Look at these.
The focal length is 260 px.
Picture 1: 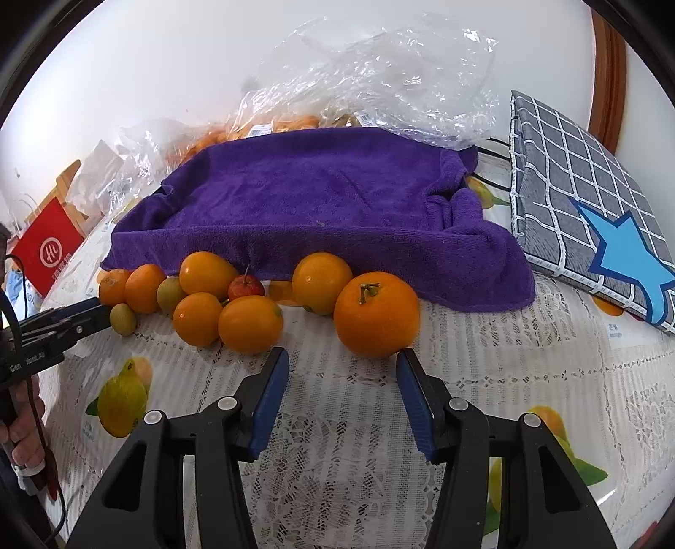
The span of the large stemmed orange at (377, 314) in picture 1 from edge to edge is 4.0 centimetres.
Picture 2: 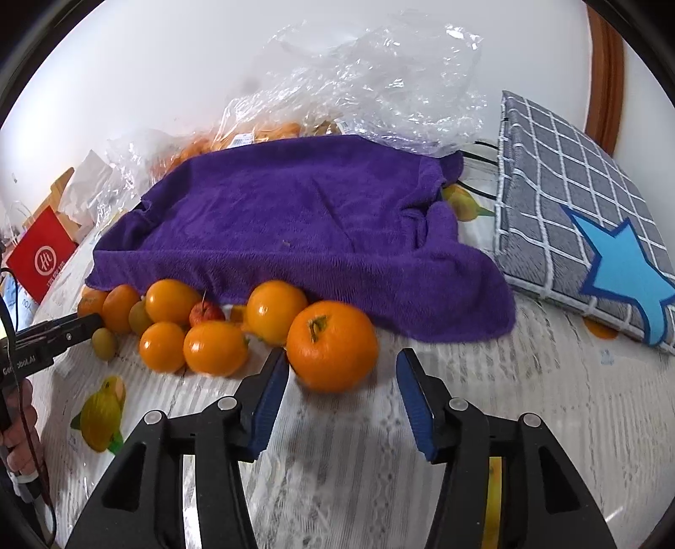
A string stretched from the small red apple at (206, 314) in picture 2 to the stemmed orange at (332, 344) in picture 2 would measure 8.5 centimetres.
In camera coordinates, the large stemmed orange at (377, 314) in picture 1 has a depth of 10.9 centimetres.
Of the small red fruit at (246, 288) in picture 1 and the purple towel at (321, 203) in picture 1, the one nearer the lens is the small red fruit.
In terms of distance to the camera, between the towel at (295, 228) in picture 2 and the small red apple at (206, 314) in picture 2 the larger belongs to the towel.
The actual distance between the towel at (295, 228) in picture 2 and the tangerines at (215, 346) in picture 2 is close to 11.7 centimetres.
